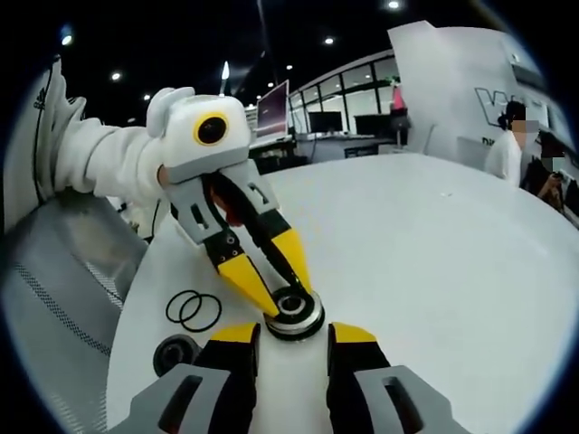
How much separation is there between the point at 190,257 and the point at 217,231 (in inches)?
5.65

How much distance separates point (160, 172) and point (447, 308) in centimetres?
28.1

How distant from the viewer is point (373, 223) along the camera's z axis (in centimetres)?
24.7

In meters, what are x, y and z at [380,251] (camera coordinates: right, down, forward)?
(0.096, 0.025, 0.192)

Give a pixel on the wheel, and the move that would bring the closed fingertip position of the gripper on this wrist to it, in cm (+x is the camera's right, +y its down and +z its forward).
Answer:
(295, 312), offset (-0.2, -0.6, -0.6)

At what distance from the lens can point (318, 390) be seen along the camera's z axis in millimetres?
84

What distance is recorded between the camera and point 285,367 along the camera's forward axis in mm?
101

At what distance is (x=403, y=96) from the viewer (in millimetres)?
1571

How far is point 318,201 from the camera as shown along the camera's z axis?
34.5 centimetres

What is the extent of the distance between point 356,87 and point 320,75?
953 millimetres

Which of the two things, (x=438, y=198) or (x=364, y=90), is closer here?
(x=438, y=198)

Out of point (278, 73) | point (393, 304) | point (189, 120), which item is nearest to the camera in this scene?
point (189, 120)

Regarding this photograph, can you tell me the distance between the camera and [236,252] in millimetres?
122

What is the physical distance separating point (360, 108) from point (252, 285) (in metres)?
3.921

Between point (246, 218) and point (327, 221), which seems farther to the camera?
point (327, 221)

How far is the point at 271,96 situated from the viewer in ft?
2.268

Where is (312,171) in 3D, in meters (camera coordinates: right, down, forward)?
(0.063, -0.179, 0.570)

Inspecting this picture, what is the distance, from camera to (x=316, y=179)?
484 millimetres
